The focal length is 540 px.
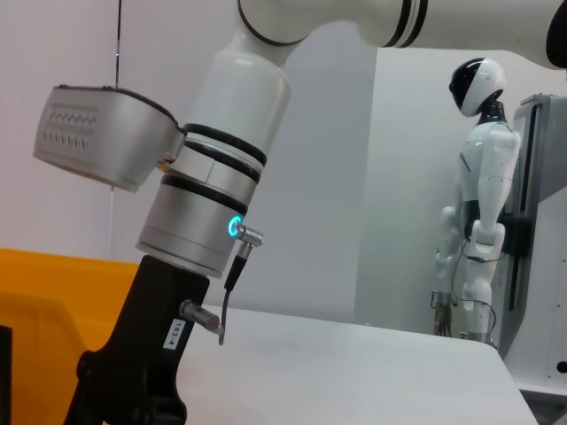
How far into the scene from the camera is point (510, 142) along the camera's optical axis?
174.2cm

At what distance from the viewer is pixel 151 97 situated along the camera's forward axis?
844 mm

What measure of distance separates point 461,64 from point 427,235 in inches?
27.93

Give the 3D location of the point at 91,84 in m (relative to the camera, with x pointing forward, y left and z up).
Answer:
(0.789, 0.269, 0.189)

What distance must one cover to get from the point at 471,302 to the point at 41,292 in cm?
147.0

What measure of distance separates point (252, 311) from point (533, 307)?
4.496ft

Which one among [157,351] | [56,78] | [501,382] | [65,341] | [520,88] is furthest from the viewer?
[520,88]

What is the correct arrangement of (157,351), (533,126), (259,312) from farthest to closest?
(533,126)
(259,312)
(157,351)

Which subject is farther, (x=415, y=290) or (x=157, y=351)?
(x=415, y=290)

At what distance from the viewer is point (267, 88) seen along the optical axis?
36.7 centimetres

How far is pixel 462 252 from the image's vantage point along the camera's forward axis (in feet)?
6.174

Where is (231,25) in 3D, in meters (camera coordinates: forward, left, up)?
(0.813, 0.069, 0.284)

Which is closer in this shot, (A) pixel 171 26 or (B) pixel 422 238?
(A) pixel 171 26

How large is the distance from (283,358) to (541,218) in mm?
1484

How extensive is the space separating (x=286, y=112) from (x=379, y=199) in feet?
5.107

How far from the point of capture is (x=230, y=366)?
595 mm

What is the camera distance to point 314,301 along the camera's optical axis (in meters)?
0.824

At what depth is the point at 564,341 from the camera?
5.995ft

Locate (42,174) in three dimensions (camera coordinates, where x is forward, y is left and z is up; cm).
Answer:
(70.3, 30.3, 5.1)

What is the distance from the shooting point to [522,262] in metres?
1.844

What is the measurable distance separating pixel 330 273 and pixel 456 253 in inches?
55.59

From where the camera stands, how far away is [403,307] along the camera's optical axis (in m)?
2.322

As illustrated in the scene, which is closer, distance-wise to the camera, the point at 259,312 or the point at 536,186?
the point at 259,312
